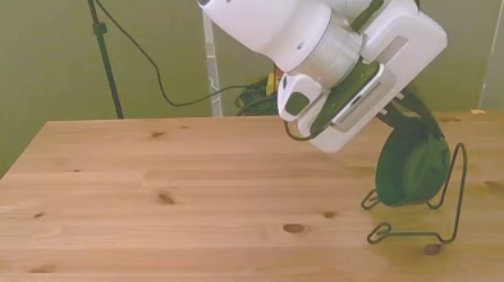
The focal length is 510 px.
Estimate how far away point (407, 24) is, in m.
0.53
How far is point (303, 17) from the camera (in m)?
0.51
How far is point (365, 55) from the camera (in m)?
0.55
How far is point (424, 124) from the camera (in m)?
0.62
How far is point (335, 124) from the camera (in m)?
0.61
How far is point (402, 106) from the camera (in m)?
0.60
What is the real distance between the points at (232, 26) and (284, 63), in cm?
6.9
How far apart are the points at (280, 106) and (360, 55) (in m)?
0.11
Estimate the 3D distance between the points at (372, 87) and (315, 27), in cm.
10.7
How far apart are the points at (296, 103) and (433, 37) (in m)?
0.16
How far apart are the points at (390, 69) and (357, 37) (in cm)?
5.5
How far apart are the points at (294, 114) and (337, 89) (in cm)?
5.5
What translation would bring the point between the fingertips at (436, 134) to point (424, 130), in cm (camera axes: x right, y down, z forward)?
-2.0, -0.4, -1.3
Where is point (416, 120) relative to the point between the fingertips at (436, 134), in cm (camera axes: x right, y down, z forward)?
-3.4, -1.6, -2.7
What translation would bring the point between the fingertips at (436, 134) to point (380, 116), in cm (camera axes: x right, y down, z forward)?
-7.8, -2.0, -3.0
